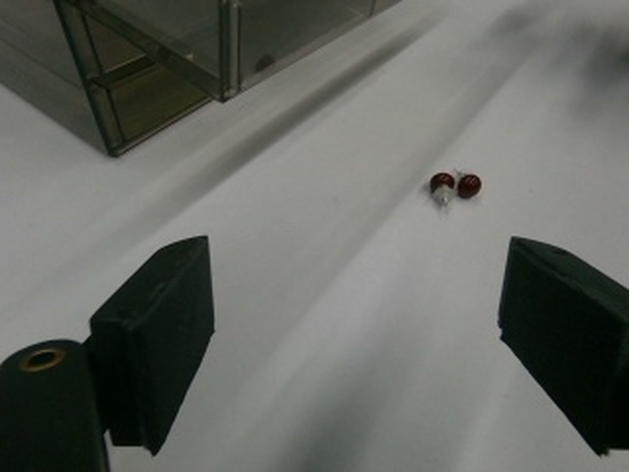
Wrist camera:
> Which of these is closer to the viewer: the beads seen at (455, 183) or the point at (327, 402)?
point at (327, 402)
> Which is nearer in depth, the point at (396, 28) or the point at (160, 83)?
point at (160, 83)
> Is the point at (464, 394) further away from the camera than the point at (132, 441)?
yes
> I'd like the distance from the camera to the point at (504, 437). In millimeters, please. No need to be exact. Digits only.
140
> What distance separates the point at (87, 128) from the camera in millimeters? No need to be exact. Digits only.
190
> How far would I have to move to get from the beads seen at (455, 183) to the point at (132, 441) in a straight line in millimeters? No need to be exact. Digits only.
175
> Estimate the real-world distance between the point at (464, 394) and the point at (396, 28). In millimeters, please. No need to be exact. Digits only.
261
